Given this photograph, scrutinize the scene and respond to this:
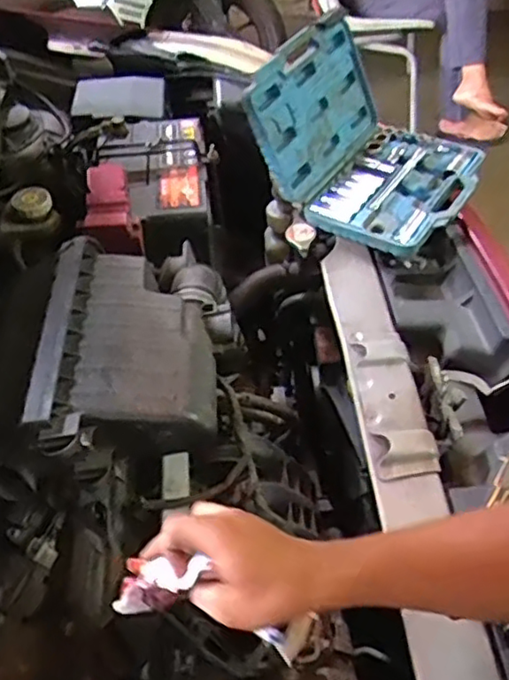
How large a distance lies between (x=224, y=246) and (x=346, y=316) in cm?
44.3

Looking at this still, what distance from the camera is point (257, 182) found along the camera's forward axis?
3.645 feet

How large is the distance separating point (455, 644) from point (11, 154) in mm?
939

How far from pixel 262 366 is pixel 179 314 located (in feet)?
1.285

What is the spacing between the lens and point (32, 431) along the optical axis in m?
0.583

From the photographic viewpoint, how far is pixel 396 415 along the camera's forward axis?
0.700m

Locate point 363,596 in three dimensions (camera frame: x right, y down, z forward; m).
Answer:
(0.076, 0.179, 0.454)

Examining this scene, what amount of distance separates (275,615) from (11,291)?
1.773 feet

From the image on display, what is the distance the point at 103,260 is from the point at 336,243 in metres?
0.328

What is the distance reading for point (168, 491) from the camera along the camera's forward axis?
69.4cm

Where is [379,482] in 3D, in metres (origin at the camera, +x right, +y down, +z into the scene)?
(0.127, 0.145, 0.656)

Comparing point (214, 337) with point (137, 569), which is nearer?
point (137, 569)

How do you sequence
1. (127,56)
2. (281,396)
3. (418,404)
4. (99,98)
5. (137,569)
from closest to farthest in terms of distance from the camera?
(137,569) < (418,404) < (281,396) < (99,98) < (127,56)

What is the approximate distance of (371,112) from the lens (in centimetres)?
97.7

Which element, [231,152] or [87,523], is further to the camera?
[231,152]

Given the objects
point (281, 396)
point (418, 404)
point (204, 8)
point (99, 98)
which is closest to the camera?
point (418, 404)

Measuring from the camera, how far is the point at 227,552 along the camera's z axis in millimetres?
471

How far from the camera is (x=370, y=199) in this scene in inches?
35.16

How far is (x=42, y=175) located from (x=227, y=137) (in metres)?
0.315

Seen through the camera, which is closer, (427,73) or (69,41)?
(69,41)

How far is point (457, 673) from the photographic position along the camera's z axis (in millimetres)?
538

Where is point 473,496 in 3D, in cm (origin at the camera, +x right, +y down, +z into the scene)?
(21.6, 15.4, 63.8)

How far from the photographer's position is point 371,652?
0.855 metres
